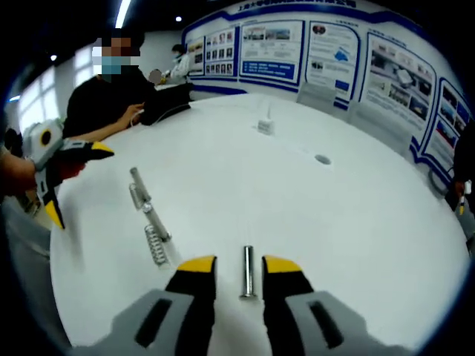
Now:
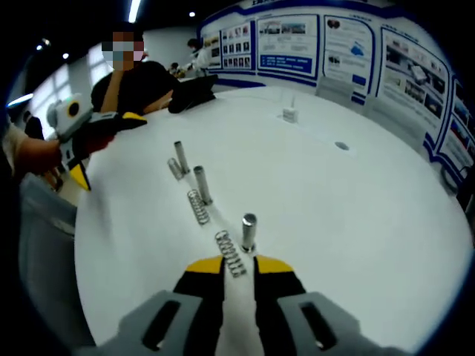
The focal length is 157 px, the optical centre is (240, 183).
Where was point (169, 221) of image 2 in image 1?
[130, 255]
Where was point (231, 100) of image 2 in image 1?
[207, 110]
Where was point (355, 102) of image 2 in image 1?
[337, 107]
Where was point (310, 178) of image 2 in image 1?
[284, 203]
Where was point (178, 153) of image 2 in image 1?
[136, 181]
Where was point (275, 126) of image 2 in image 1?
[249, 140]
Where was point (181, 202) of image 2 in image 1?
[141, 234]
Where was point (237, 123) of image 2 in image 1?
[208, 137]
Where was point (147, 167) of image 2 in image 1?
[112, 191]
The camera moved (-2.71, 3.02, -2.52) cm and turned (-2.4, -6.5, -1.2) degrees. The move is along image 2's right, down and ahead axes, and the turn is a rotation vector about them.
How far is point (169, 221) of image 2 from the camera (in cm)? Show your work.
Same point in image 1: (130, 255)
Lens distortion: too large to triangulate
Estimated depth ≈ 18.3 cm
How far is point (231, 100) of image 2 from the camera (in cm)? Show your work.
Same point in image 1: (207, 110)
Lens distortion: too large to triangulate
Estimated depth ≈ 59.3 cm
